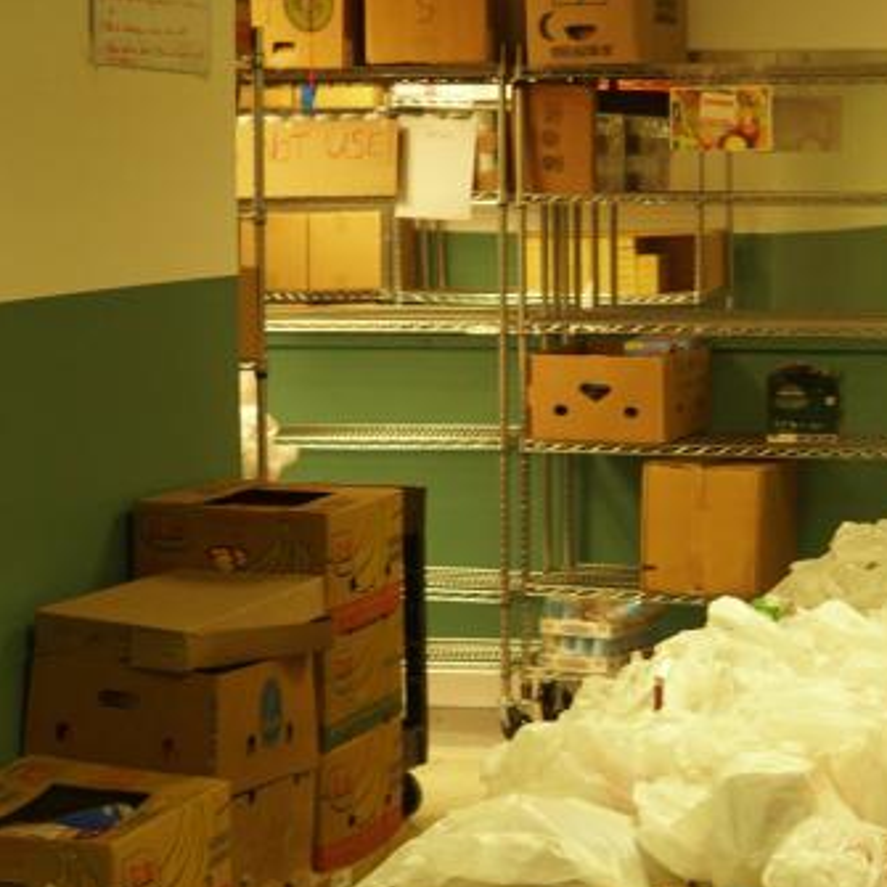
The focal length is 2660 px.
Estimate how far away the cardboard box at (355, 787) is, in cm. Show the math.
Edge pixels: (398, 722), (317, 869)
True span ≈ 35.1 cm
Span in pixels = √((398 - 317)² + (869 - 722)²) = 168 px
Depth = focal length · true span / span in pixels = 2660 · 35.1 / 168 = 555.8 cm
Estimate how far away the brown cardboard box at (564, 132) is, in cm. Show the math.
Edge pixels: (561, 82), (561, 196)
True span ≈ 33.0 cm
Span in pixels = 196 - 82 = 114 px
Depth = focal length · true span / span in pixels = 2660 · 33.0 / 114 = 770.0 cm
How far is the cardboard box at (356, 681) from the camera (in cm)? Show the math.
Edge pixels: (395, 615), (323, 748)
True span ≈ 31.7 cm
Span in pixels = √((395 - 323)² + (748 - 615)²) = 151 px
Depth = focal length · true span / span in pixels = 2660 · 31.7 / 151 = 558.4 cm
